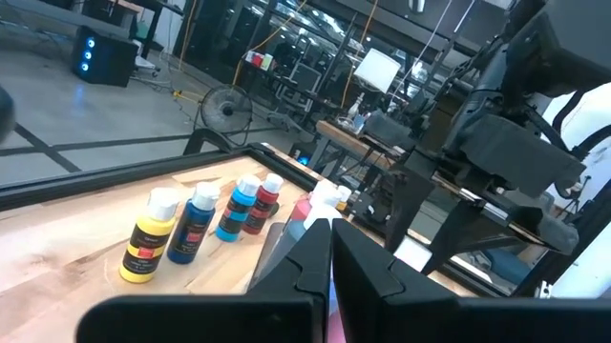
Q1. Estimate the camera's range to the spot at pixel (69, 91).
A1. approximately 265 centimeters

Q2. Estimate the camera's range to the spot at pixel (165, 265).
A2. approximately 36 centimeters

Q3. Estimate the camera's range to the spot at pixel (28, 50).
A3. approximately 299 centimeters

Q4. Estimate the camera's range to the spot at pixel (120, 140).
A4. approximately 233 centimeters

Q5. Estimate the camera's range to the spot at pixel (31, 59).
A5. approximately 285 centimeters

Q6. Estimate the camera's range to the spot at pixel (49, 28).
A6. approximately 289 centimeters

